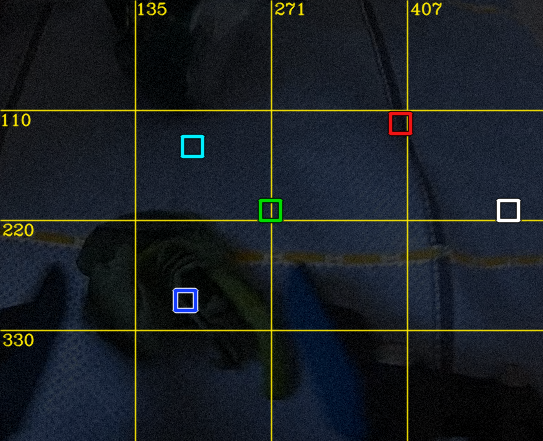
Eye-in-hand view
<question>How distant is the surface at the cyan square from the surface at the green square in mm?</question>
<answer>35 mm.</answer>
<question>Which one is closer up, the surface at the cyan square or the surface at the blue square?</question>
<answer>The surface at the blue square.</answer>
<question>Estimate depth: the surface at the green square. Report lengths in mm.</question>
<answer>143 mm.</answer>
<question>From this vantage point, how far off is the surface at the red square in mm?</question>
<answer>168 mm.</answer>
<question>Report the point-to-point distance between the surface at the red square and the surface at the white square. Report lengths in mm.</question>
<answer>59 mm.</answer>
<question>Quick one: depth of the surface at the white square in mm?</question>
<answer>161 mm.</answer>
